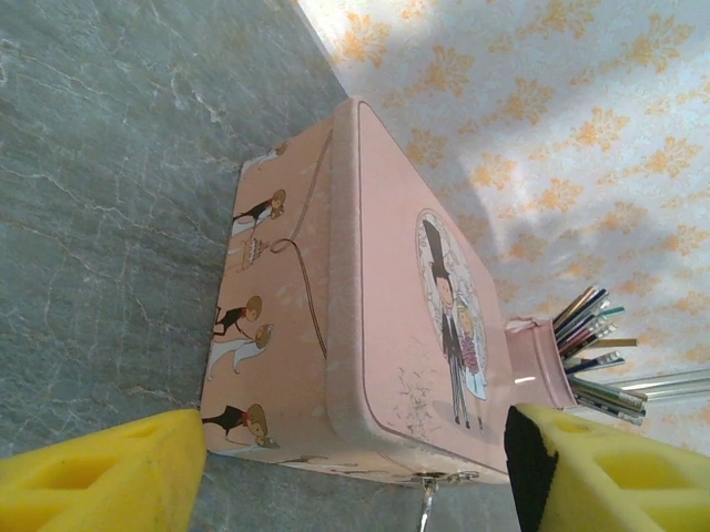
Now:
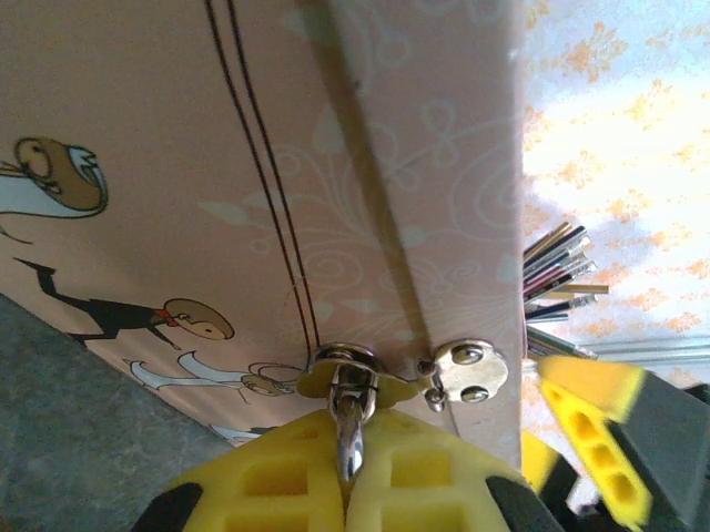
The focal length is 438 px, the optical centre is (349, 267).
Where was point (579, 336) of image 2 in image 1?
[678, 364]
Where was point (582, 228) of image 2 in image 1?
[604, 291]
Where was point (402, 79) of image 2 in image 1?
[329, 396]
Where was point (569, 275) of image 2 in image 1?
[595, 335]
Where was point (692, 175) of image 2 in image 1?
out of view
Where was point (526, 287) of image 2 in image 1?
[562, 347]
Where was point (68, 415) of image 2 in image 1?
[245, 491]
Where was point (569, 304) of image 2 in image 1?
[597, 361]
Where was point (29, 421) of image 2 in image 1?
[233, 495]
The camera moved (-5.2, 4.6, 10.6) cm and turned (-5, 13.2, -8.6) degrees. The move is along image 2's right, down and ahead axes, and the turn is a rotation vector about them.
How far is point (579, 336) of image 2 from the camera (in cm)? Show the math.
Same point in image 1: (678, 364)
Lens distortion: small
Without the rotation = (678, 364) rotated by (5, -13.2, 8.6) degrees = (525, 349)
Parallax in x = 525 − 579 = -54 px
Pixels from centre = 525 − 349 = 176 px
Depth = (focal length × move right − pixels from centre × move ahead) / parallax = (438 × (-5.2) − 176 × 10.6) / (-54) = (-2277.6 − 1865.6) / (-54) = -4143.2 / (-54) = 76.7 cm
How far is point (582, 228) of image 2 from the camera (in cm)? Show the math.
Same point in image 1: (604, 291)
Lens distortion: small
Without the rotation = (604, 291) rotated by (5, -13.2, 8.6) degrees = (480, 279)
Parallax in x = 480 − 582 = -102 px
Pixels from centre = 480 − 349 = 131 px
Depth = (focal length × move right − pixels from centre × move ahead) / parallax = (438 × (-5.2) − 131 × 10.6) / (-102) = (-2277.6 − 1388.6) / (-102) = -3666.2 / (-102) = 35.9 cm
